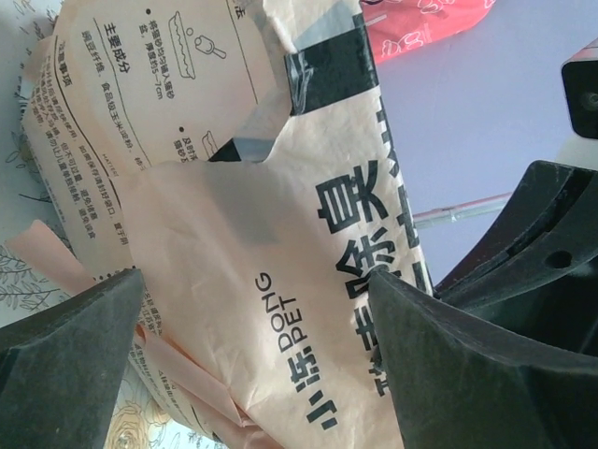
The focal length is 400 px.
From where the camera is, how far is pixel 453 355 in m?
0.088

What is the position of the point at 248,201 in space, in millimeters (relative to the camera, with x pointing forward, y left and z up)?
(135, 18, 8)

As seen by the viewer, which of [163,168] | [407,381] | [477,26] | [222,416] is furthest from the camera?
[477,26]

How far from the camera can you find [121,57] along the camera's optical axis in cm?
13.3

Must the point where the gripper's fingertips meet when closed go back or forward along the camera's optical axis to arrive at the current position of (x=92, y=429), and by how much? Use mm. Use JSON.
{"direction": "back", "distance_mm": 49}

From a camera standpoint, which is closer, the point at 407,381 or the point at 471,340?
the point at 471,340

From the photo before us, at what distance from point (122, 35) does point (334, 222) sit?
0.096 meters

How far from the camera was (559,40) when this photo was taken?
0.697 m

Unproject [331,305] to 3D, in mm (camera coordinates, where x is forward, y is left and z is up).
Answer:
(148, -11, -30)

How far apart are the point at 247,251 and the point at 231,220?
0.041 ft

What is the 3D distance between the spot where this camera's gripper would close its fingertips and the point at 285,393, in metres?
0.045

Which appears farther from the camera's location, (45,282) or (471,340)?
(45,282)

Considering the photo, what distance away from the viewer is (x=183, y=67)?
13.1 cm

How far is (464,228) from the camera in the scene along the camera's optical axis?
24.23 inches

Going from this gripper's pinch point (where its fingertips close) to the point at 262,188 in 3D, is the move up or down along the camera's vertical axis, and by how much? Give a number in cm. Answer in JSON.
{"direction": "up", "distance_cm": 3.2}

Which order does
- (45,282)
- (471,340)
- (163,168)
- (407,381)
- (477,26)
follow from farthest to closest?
1. (477,26)
2. (45,282)
3. (163,168)
4. (407,381)
5. (471,340)

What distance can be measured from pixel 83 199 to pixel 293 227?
89 mm

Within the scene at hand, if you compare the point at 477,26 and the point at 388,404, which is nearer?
the point at 388,404

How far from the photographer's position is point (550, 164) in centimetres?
19.4

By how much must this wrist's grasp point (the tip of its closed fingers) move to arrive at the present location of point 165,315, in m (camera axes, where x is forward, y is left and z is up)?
(0.000, 0.035, -0.014)

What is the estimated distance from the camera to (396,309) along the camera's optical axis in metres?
0.123

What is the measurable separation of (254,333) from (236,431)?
0.159 ft

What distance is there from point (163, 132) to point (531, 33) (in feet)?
2.527

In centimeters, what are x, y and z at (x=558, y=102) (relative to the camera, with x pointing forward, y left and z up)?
(69.4, -42.1, 19.9)

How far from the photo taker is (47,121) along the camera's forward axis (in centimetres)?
15.7

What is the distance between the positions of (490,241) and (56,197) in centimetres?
19.4

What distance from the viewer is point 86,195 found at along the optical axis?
156 millimetres
